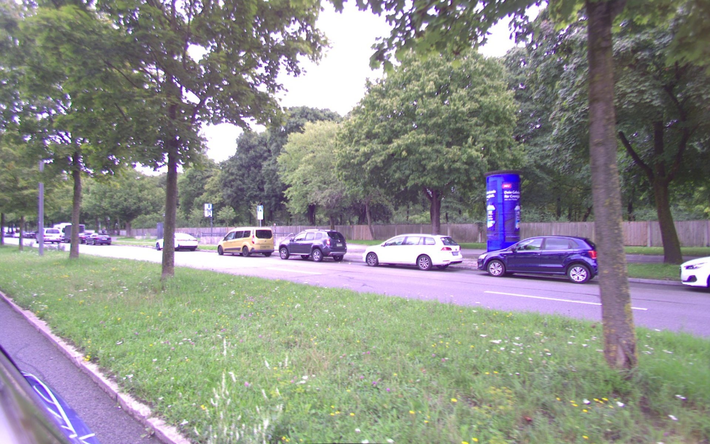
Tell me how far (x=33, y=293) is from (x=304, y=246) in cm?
1279

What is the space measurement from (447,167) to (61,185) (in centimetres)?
2391

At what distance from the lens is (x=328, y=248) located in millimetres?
18682

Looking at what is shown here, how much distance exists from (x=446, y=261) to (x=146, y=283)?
10.3 meters

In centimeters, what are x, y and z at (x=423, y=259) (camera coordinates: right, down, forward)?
(299, 152, 1494)

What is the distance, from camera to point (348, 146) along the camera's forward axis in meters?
23.3

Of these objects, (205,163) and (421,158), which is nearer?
(205,163)

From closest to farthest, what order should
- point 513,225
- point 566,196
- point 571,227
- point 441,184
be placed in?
point 513,225
point 441,184
point 571,227
point 566,196

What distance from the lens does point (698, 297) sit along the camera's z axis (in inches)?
345

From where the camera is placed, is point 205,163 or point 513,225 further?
point 513,225

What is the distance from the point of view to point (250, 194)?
200ft

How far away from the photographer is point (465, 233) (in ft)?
116

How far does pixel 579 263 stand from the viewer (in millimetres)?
11343

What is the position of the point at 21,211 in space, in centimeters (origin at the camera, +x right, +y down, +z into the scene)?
(-1837, -52, 2065)

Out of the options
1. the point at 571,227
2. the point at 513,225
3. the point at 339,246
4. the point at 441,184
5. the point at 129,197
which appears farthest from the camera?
the point at 129,197

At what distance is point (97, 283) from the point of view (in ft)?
27.7

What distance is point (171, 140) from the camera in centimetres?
808

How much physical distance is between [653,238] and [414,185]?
63.7ft

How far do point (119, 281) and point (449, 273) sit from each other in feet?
37.1

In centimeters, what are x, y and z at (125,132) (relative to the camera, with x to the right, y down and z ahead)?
(-534, -204, 882)

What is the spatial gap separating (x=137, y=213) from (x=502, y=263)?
61105 mm

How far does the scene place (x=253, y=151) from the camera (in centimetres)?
6069

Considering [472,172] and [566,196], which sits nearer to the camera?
[472,172]
